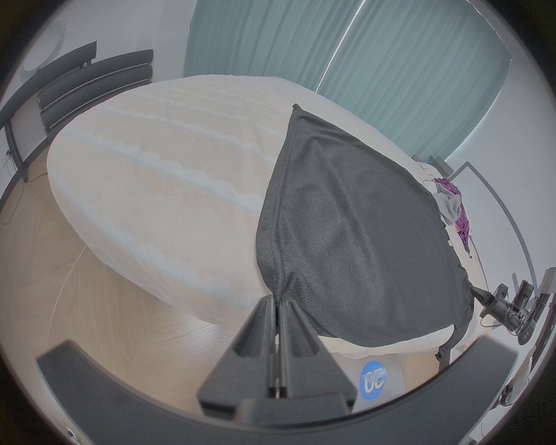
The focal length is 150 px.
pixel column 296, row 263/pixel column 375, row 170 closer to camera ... Pixel column 296, row 263
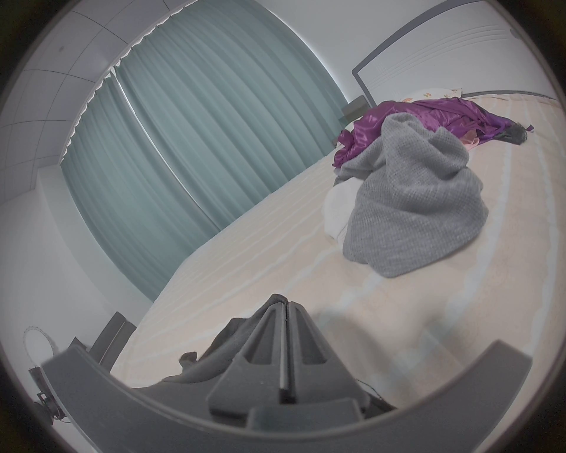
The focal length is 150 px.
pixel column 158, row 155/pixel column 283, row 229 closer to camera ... Pixel column 283, row 229
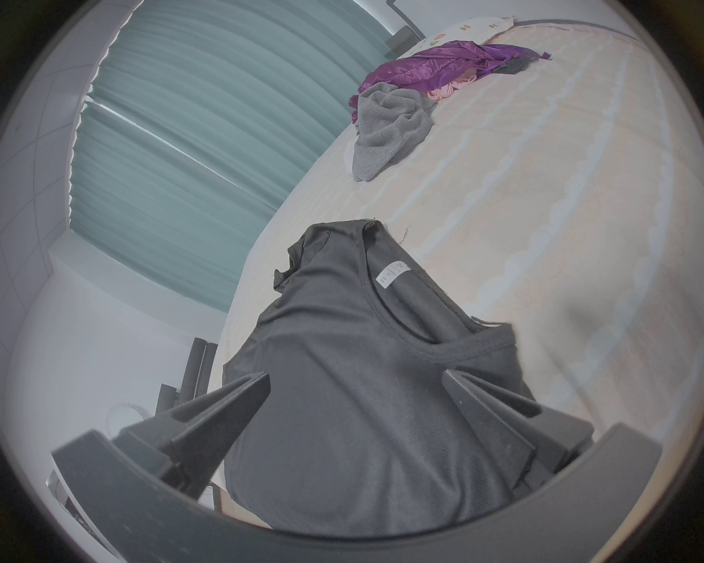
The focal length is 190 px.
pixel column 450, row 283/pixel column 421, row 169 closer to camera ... Pixel column 450, row 283
